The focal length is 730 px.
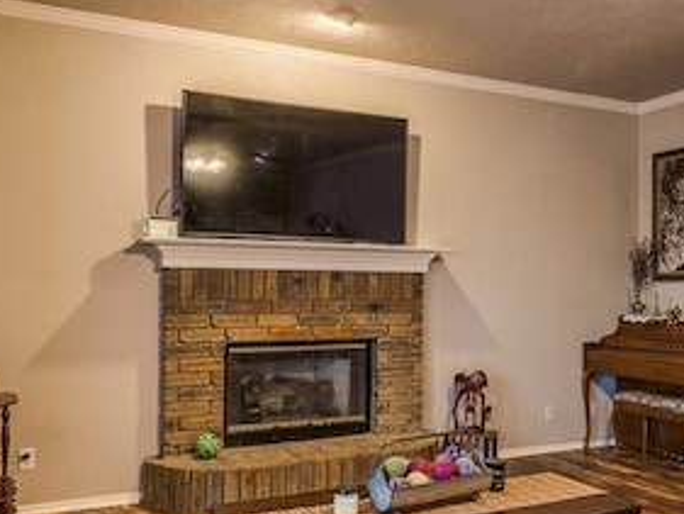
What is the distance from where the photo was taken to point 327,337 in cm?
462

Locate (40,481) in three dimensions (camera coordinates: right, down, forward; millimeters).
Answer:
(-1590, 1216, 4082)

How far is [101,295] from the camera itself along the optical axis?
14.0 feet

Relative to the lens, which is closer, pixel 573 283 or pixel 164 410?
pixel 164 410

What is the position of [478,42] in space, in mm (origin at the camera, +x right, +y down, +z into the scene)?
(838, -1270, 4430)

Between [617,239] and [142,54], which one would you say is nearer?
[142,54]

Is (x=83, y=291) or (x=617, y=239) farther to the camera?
(x=617, y=239)

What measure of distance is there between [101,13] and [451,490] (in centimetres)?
326

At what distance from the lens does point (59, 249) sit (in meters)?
4.19

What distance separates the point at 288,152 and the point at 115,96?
0.98 m

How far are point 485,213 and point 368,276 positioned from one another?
108cm

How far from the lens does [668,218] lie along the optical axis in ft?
17.7

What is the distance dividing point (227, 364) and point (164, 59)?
1.79 metres

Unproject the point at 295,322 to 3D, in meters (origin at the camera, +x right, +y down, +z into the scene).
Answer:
(-0.26, 0.42, 4.55)

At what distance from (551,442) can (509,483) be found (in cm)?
293

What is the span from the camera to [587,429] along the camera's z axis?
17.5 feet

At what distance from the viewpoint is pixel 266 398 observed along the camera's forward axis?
4.50 metres

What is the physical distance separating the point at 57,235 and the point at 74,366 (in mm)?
717

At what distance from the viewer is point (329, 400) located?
468 centimetres

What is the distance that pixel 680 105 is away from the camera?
5362 millimetres

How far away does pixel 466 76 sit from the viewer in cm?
516
